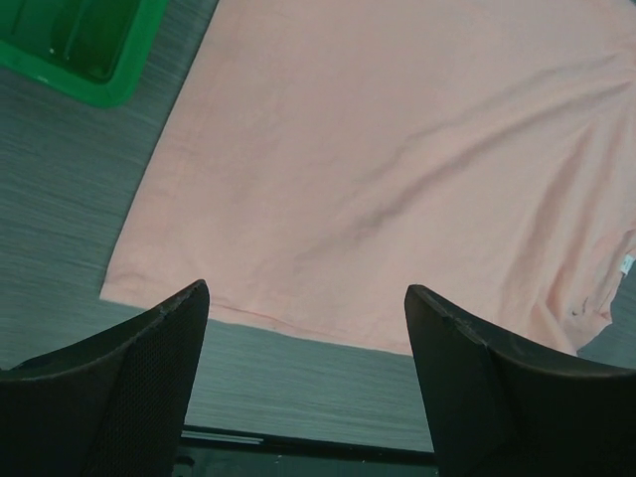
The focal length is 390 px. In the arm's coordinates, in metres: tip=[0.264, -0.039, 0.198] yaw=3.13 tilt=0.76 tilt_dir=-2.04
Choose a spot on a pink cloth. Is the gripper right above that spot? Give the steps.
Pink cloth: at (359, 149)
Spot straight below the gripper: (223, 219)
Error right in the picture ≈ 0.119 m
Error up in the picture ≈ 0.055 m
Picture right, in the arm's axes = (cos(yaw), sin(yaw)) = (cos(3.13), sin(3.13)) = (-1.000, 0.012)
Picture up, in the arm's axes = (-sin(yaw), cos(yaw)) = (-0.012, -1.000)
Move = error right × picture right + error up × picture up = 0.119 × (-1.000, 0.012) + 0.055 × (-0.012, -1.000) = (-0.120, -0.054) m
Target = tip + move = (0.264, -0.039) + (-0.120, -0.054) = (0.144, -0.093) m
Length of the move = √((-0.120)² + (-0.054)²) = 0.132 m
Lined up (within 0.02 m)? 0.132 ≥ 0.02, so no
